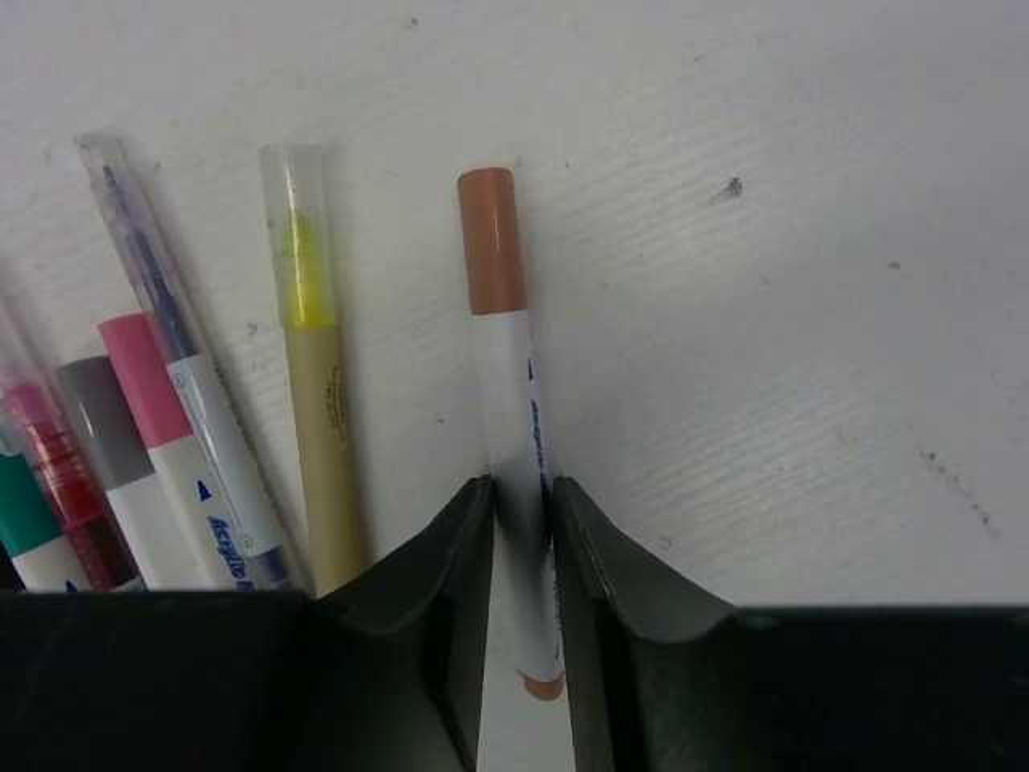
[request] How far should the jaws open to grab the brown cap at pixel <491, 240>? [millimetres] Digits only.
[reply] 11
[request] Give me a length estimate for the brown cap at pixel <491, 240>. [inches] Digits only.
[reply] 1.1
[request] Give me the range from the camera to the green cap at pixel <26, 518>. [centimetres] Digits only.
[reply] 14.9
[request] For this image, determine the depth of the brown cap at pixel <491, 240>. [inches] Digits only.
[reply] 5.2
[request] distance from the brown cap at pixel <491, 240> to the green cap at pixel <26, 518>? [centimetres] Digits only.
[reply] 12.9
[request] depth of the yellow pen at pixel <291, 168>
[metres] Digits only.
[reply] 0.137
